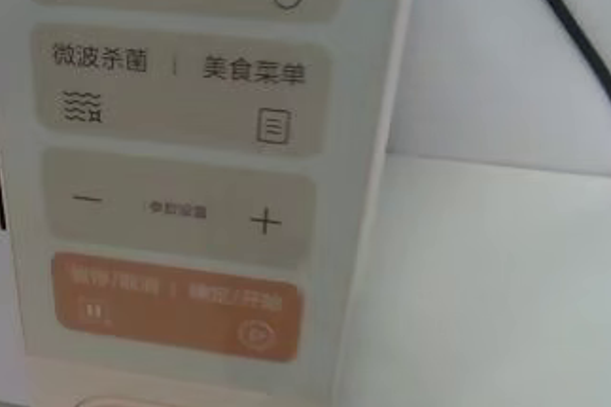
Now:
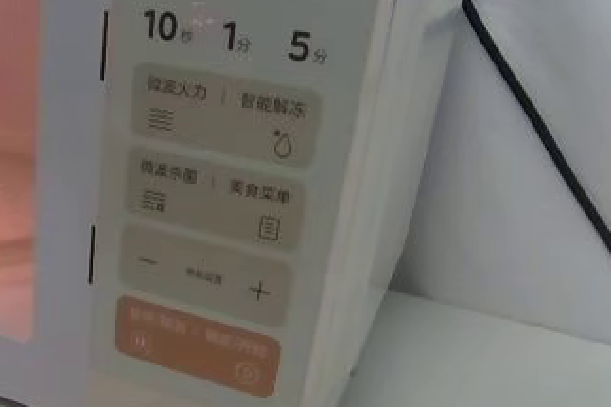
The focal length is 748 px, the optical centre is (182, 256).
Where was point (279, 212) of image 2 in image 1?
[288, 100]
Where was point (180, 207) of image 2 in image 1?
[127, 111]
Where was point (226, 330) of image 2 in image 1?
[219, 281]
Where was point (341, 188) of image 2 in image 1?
[387, 47]
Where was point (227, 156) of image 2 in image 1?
[195, 19]
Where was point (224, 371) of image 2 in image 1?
[222, 336]
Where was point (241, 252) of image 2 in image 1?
[232, 168]
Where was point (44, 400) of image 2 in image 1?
out of view
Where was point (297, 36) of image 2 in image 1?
out of view
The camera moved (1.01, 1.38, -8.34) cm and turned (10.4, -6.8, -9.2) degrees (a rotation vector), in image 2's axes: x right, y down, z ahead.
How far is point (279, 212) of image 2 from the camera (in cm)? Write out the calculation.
In image 1: (288, 100)
Lens distortion: small
Corrected for the turn = (288, 100) rotated by (-10.4, 6.8, 9.2) degrees = (391, 261)
Shift in x = 391 - 279 = 112 px
Pixels from centre = 391 - 182 = 209 px
Depth = (focal length · move right - pixels from centre · move ahead) / shift = (748 · 1.01 - 209 · (-8.34)) / 112 = (755.48 - (-1743.06)) / 112 = 2498.54 / 112 = 22.3 cm
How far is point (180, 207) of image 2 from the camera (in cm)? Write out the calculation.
In image 1: (127, 111)
Lens distortion: small
Corrected for the turn = (127, 111) rotated by (-10.4, 6.8, 9.2) degrees = (229, 248)
Shift in x = 229 - 180 = 49 px
Pixels from centre = 229 - 182 = 47 px
Depth = (focal length · move right - pixels from centre · move ahead) / shift = (748 · 1.01 - 47 · (-8.34)) / 49 = (755.48 - (-391.98)) / 49 = 1147.46 / 49 = 23.4 cm
